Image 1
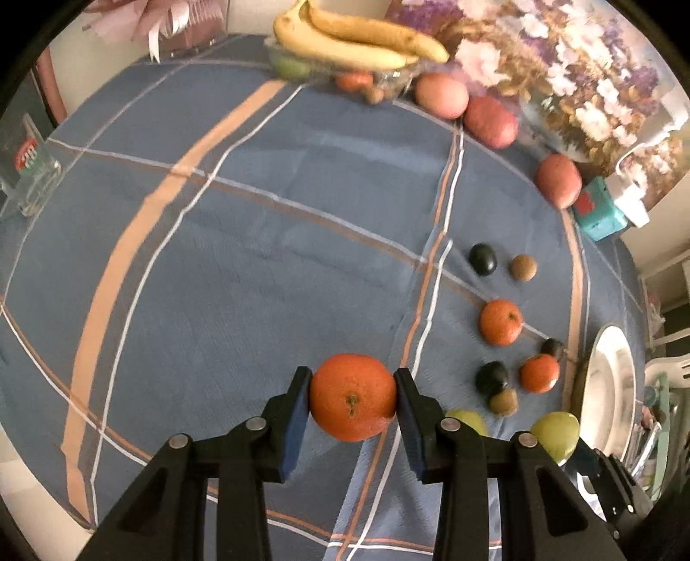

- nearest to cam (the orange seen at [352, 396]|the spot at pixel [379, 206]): The orange seen at [352, 396].
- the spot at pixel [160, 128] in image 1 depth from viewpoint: 190 mm.
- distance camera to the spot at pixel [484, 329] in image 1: 195 mm.
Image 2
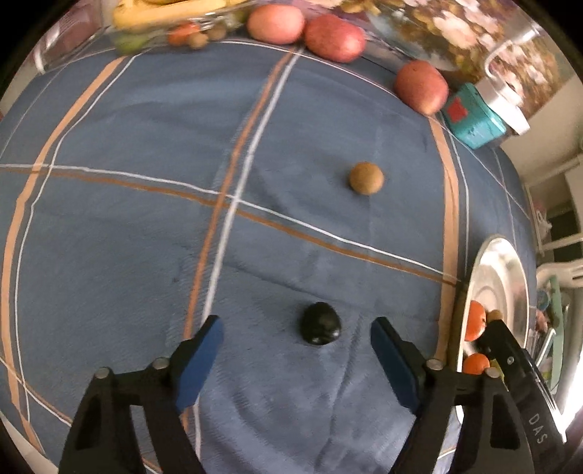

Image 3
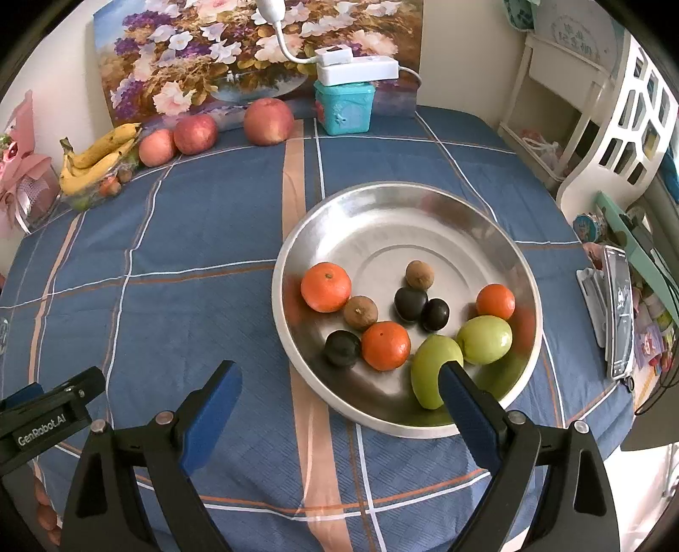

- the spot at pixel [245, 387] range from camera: 192 mm.
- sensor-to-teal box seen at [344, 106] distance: 322 mm.
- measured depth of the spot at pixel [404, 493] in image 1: 152 mm.
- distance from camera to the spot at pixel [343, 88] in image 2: 198 mm.
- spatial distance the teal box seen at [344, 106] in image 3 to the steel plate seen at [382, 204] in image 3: 198 mm.
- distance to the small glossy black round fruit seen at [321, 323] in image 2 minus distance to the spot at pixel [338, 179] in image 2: -43 mm.
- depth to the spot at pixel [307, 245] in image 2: 155 mm.
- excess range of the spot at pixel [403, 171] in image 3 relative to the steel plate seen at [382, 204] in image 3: 52 mm.
